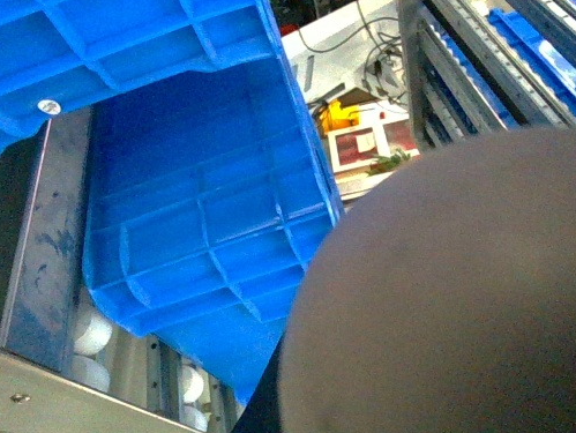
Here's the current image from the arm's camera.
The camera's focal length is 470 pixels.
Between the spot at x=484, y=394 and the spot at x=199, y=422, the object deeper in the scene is the spot at x=199, y=422.
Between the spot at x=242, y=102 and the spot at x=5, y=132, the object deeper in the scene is the spot at x=242, y=102.
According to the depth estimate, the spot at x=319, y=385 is 7.8 cm from the camera.
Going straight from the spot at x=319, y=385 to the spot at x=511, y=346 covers 3.2 cm.
